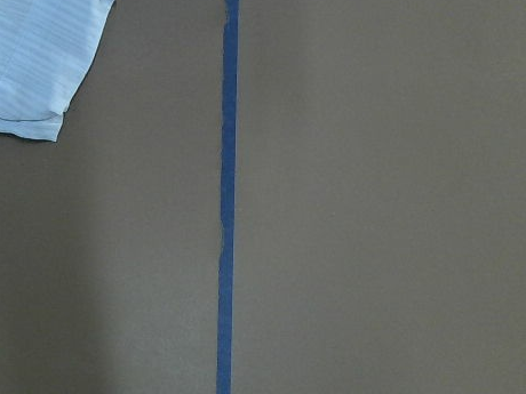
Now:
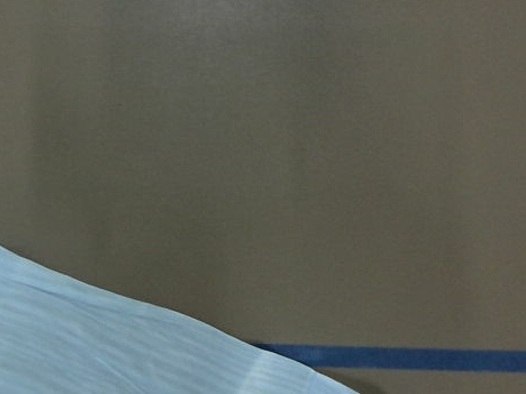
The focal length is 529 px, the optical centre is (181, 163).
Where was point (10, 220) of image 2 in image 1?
out of view
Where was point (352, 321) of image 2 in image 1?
out of view
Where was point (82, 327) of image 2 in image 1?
out of view
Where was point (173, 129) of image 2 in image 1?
out of view
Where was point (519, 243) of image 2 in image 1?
out of view
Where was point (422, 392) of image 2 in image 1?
out of view
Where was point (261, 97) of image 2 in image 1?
out of view
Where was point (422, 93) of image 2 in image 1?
out of view
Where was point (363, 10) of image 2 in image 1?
out of view
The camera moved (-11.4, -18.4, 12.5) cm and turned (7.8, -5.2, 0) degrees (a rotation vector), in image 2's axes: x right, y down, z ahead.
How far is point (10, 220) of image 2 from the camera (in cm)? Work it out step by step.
Same point in image 1: out of view, so can't triangulate
Depth ≈ 26.4 cm
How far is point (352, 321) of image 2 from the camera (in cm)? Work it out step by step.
Same point in image 1: out of view, so can't triangulate
Depth ≈ 25.1 cm
